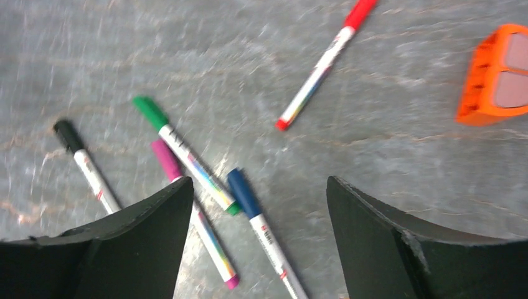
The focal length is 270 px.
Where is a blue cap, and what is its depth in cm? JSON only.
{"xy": [241, 190], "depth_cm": 21.6}
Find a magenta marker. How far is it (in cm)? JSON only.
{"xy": [162, 151], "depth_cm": 23.4}
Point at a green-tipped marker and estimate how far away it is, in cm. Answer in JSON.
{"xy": [146, 105], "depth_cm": 24.5}
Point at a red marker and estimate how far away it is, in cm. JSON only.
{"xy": [354, 23], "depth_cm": 21.9}
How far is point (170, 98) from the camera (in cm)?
25.1
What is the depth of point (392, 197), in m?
0.20
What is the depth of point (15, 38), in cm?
29.7
